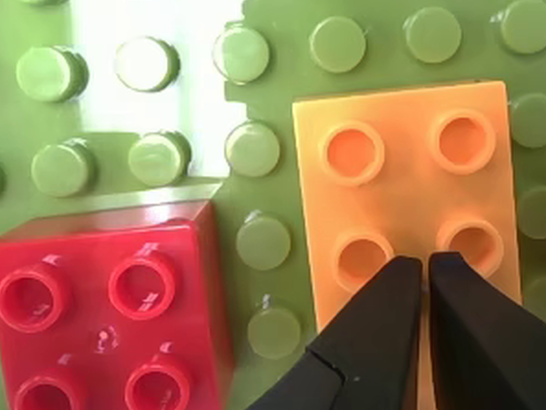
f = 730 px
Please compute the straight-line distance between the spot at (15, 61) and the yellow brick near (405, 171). The real-world distance between the spot at (15, 61) and the yellow brick near (405, 171) is approximately 6.0 cm.
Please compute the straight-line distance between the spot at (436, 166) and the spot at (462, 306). The real-world distance between the spot at (436, 166) and the spot at (462, 306) is approximately 2.5 cm.
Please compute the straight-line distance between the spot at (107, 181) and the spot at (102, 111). The real-world distance between the spot at (107, 181) and the spot at (102, 111) is approximately 1.1 cm.
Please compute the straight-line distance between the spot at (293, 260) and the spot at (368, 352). The real-world distance between the spot at (293, 260) and the spot at (368, 352) is approximately 4.2 cm.
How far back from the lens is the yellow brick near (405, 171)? The z-distance from the camera to the yellow brick near (405, 171) is 10.4 cm.
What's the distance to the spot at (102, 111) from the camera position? The spot at (102, 111) sits 11.2 cm from the camera.
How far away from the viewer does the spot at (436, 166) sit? From the lens, the spot at (436, 166) is about 10.4 cm away.
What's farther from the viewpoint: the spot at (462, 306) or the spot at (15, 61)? Out of the spot at (462, 306) and the spot at (15, 61), the one further from the camera is the spot at (15, 61).
